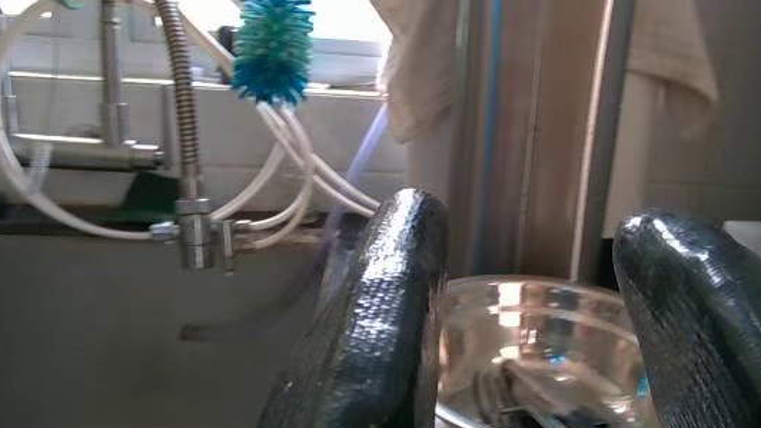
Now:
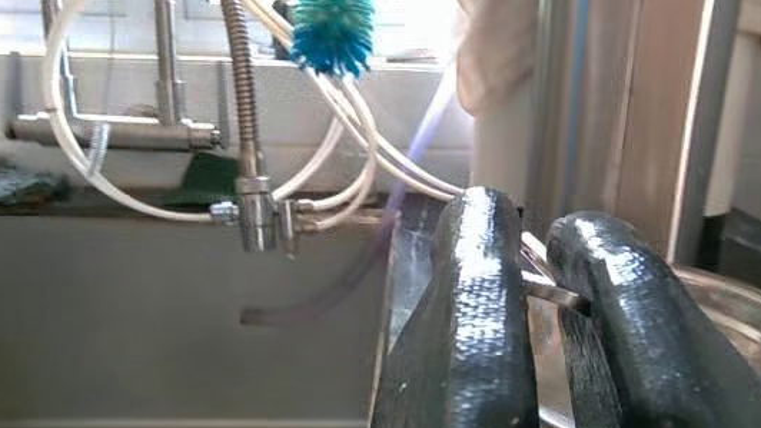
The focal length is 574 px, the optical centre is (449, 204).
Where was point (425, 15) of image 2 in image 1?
[365, 46]
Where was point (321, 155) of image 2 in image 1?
[262, 177]
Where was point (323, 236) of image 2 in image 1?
[262, 255]
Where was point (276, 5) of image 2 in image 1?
[221, 31]
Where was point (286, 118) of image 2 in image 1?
[229, 140]
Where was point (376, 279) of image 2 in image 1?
[314, 296]
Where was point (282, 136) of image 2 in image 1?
[227, 157]
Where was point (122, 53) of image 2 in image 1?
[65, 74]
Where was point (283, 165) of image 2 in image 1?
[226, 185]
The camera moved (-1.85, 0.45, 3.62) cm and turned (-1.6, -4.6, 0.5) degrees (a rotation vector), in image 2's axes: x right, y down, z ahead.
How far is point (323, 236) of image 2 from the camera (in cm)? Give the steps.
Match in image 1: (262, 255)
Lens distortion: small
With the camera's turn undone = (262, 255) rotated by (1.6, 4.6, -0.5) degrees = (312, 239)
Disparity in x = 312 - 323 = -11 px
Pixels from centre = 312 - 449 = -137 px
Depth = (focal length * move right - pixels from centre * move ahead) / disparity = (574 * (-1.85) - (-137) * 3.62) / (-11) = (-1061.9 - (-495.94)) / (-11) = -565.96 / (-11) = 51.5 cm
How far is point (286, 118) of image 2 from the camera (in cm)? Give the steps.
Match in image 1: (229, 140)
Lens distortion: small
With the camera's turn undone = (229, 140) rotated by (1.6, 4.6, -0.5) degrees = (279, 127)
Disparity in y = 127 - 118 = 9 px, too small to triangulate
Depth by eye ≈ 53.8 cm
